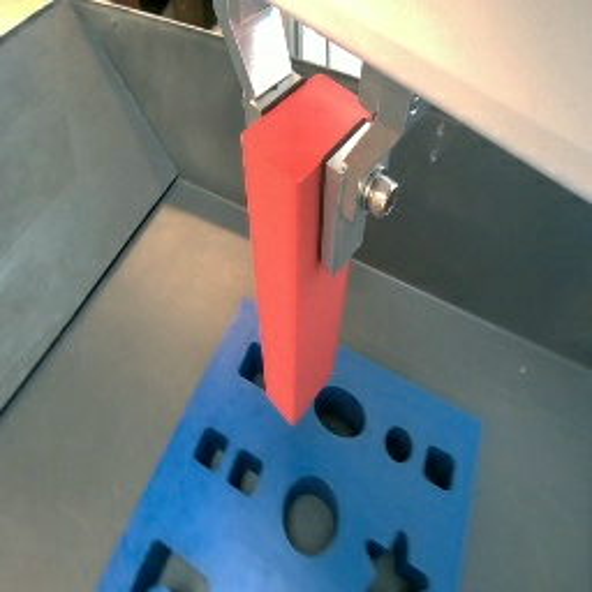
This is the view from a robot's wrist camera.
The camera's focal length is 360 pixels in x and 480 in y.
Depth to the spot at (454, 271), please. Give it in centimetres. 38.7
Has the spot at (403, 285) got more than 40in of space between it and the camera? no
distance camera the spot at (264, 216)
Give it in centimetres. 12.8
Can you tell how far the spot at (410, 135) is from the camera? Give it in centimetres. 34.6
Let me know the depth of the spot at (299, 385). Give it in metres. 0.192
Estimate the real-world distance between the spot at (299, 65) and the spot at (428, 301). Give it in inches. 9.3
